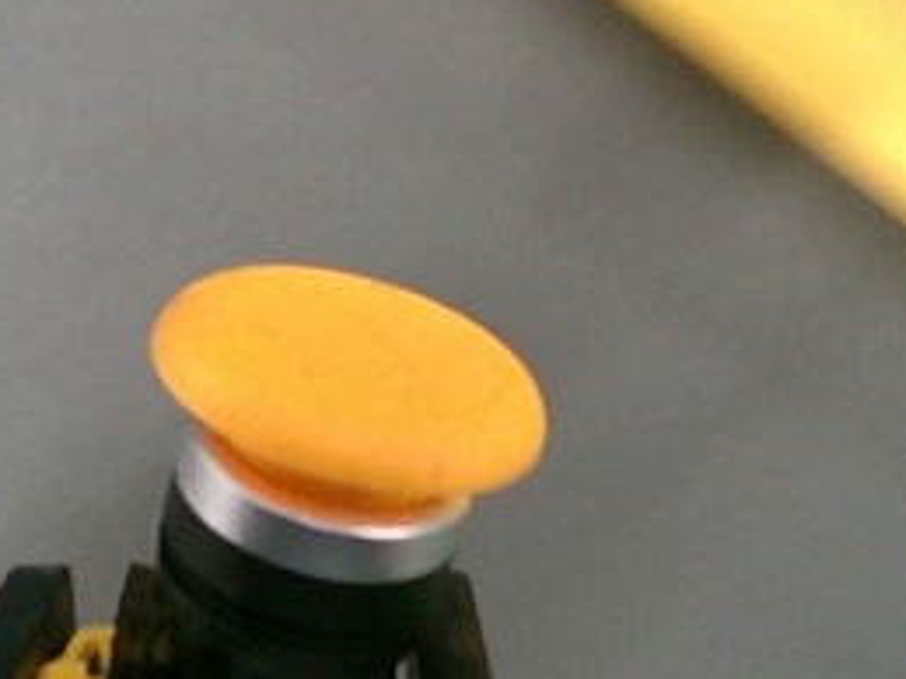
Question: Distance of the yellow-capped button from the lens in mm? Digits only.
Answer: 130

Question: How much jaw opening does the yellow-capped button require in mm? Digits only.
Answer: 39

